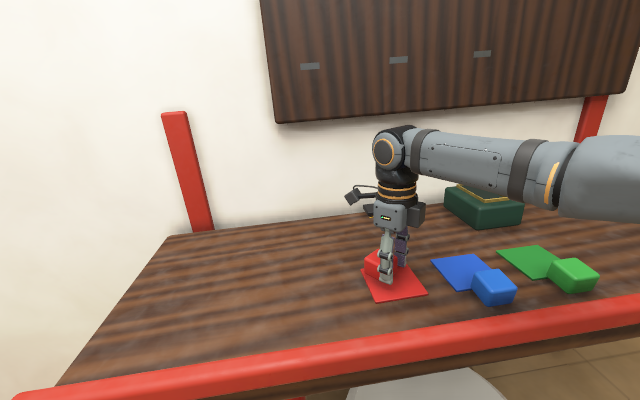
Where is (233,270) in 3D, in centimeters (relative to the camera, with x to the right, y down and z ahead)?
(-19.2, 15.7, 62.6)

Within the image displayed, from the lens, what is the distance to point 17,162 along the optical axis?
0.713 meters

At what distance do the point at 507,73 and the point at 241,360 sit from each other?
88.8cm

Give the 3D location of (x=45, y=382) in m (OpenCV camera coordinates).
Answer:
(-0.958, 0.637, 0.983)

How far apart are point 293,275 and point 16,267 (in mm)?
853

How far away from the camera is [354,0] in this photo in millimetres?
636

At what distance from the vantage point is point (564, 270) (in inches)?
19.23

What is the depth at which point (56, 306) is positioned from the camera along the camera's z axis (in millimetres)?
878

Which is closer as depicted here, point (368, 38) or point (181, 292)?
point (181, 292)

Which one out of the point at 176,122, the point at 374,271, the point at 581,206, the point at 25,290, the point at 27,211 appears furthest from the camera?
the point at 25,290

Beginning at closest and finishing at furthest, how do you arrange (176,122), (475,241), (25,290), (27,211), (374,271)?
1. (374,271)
2. (475,241)
3. (176,122)
4. (27,211)
5. (25,290)

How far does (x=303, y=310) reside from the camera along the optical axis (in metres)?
0.500

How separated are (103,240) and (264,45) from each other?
711 millimetres

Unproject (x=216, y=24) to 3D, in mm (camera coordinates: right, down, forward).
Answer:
(-242, -410, 658)

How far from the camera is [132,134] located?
0.723 meters

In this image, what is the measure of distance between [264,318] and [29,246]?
79.2cm

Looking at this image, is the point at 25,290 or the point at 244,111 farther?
the point at 25,290

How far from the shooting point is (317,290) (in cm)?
54.6

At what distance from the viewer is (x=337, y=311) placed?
49.2 cm

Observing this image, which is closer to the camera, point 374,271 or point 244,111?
point 374,271

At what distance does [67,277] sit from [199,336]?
2.229 ft

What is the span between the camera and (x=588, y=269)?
0.485 metres

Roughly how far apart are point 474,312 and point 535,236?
33.5cm
